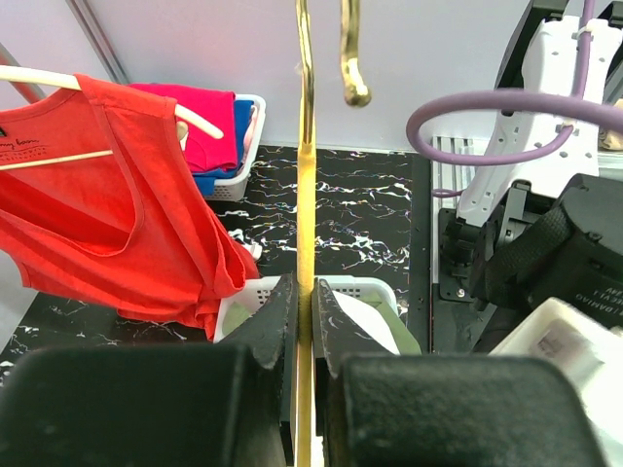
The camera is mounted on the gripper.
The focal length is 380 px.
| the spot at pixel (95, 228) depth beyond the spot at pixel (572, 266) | 0.349 m |
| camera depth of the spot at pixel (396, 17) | 0.682 m |
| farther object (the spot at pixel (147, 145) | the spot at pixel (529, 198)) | the spot at pixel (147, 145) |
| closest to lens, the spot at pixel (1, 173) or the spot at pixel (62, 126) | the spot at pixel (62, 126) |
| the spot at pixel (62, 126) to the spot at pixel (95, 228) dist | 0.186 m |
